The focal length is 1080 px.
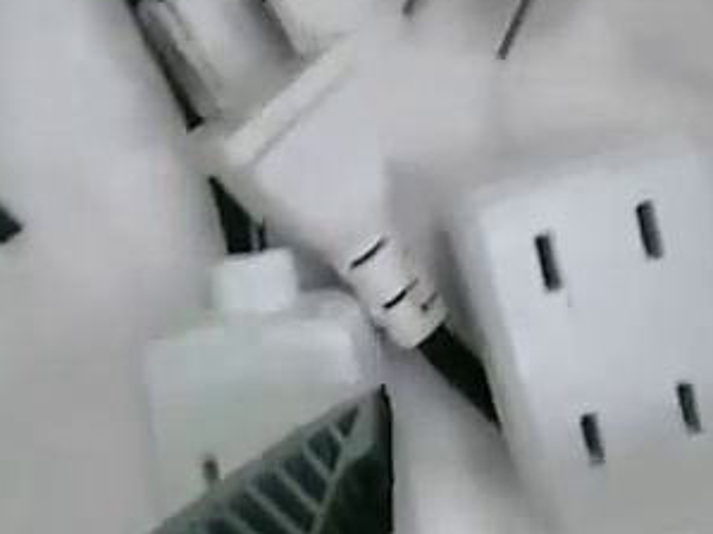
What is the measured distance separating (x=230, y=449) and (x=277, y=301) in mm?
18

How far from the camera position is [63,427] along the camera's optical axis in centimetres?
14.4

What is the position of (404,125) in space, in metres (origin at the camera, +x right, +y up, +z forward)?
(0.005, 0.016, 0.121)

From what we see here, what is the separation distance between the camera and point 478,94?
119 millimetres

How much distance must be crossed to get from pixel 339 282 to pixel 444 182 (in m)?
0.017

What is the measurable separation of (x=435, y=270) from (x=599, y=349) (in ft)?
0.070

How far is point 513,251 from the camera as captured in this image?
121 mm

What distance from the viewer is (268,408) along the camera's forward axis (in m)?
0.126

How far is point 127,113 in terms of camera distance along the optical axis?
12.6 centimetres

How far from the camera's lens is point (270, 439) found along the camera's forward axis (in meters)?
0.127

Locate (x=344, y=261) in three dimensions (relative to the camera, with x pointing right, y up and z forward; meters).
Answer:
(-0.001, 0.001, 0.124)

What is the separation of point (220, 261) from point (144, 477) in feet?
0.109

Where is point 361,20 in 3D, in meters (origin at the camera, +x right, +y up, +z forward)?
(0.000, 0.027, 0.117)

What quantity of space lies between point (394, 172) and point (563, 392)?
0.107 ft

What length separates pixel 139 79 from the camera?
0.407 feet

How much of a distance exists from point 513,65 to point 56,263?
0.197 ft

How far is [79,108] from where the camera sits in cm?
12.6

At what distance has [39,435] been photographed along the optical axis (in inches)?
5.70
